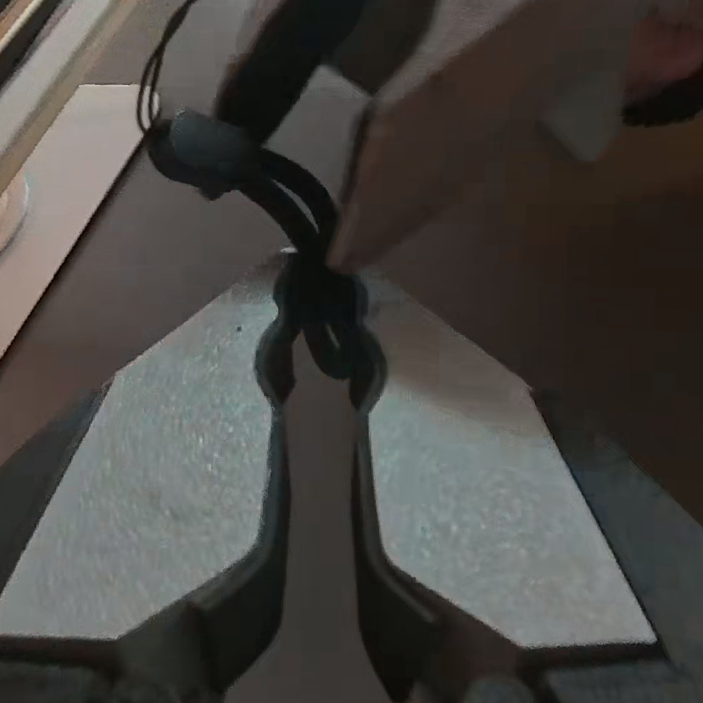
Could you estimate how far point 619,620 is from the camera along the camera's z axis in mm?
69

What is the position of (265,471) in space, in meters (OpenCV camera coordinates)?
(-0.011, 0.014, 0.083)

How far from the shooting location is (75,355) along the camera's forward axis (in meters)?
0.30

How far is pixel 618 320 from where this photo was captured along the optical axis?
222mm

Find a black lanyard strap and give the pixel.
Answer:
(291, 188)

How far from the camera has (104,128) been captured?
1.226 ft

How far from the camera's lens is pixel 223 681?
7.6cm

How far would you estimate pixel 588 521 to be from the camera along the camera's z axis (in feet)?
0.26

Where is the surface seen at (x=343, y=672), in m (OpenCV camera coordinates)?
(-0.003, 0.091, 0.199)

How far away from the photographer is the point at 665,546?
0.249ft

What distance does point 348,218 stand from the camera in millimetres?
109
